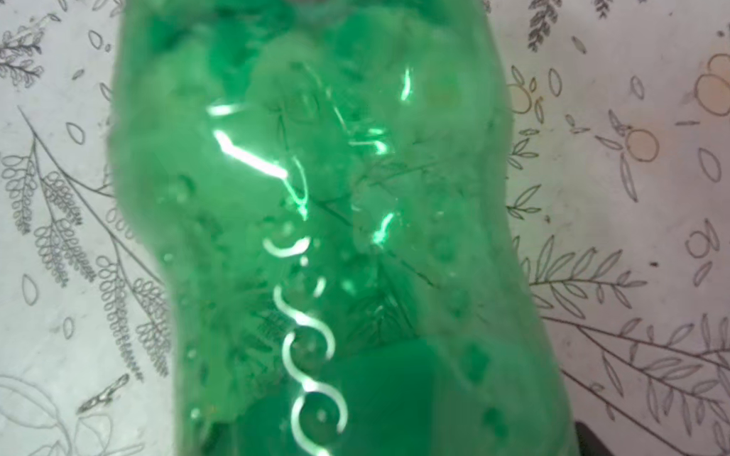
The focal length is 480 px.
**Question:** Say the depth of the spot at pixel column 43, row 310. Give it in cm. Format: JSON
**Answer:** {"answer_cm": 12.2}

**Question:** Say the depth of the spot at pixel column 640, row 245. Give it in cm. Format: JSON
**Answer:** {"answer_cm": 11.6}

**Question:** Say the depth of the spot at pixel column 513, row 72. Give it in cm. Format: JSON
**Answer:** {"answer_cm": 12.1}

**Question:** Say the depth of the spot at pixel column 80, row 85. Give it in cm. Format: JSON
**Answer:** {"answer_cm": 12.6}

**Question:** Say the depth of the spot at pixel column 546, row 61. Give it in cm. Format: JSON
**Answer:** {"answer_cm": 12.0}

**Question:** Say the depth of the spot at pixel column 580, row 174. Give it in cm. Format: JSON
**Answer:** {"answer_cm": 11.8}

